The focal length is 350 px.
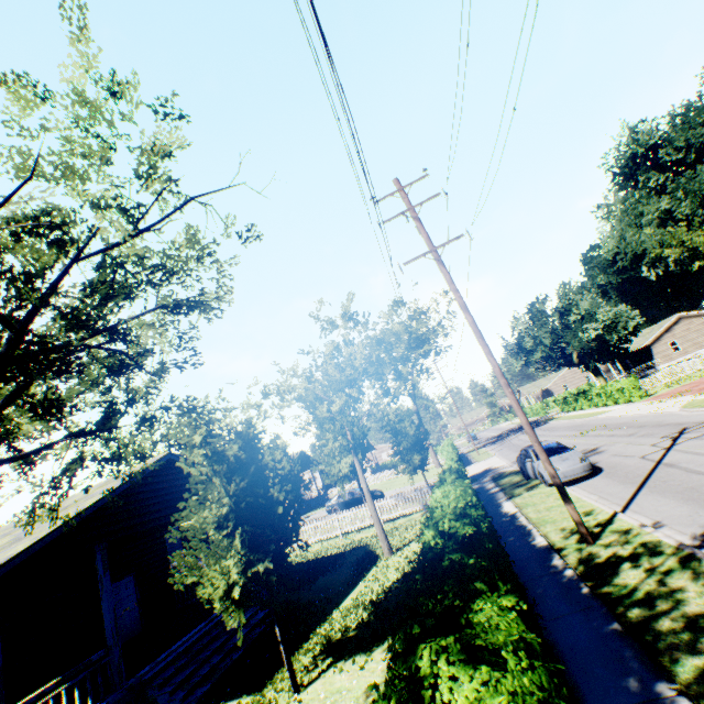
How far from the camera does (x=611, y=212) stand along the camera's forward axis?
6838 cm

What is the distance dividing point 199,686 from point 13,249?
37.6 feet

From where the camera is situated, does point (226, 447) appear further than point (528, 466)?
No

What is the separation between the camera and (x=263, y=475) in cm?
820

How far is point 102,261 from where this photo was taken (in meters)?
4.48

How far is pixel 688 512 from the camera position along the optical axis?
8.45 m

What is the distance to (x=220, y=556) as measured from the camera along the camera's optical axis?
7.36m

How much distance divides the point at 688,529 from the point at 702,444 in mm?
7390

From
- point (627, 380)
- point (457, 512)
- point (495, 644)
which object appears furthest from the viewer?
point (627, 380)

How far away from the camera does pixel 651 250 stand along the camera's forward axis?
55.2 m

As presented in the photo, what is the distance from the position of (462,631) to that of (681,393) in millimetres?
31880

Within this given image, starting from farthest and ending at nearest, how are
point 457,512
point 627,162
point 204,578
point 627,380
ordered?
1. point 627,162
2. point 627,380
3. point 457,512
4. point 204,578

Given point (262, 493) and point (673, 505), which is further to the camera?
point (673, 505)

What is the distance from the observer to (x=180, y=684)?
32.1 ft

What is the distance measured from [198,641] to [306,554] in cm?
975

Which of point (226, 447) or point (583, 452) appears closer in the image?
point (226, 447)

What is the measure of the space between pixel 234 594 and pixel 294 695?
8.36 feet

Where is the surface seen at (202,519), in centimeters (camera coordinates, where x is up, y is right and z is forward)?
(-367, -326, 771)

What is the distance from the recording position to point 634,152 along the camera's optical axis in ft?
198

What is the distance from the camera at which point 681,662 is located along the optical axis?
4.49 metres

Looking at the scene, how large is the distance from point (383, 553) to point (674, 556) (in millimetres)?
11106

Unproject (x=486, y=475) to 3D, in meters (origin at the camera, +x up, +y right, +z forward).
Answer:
(-8.53, 9.28, 24.25)

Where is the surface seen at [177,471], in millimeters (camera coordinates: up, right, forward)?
(-4524, -6609, 13344)
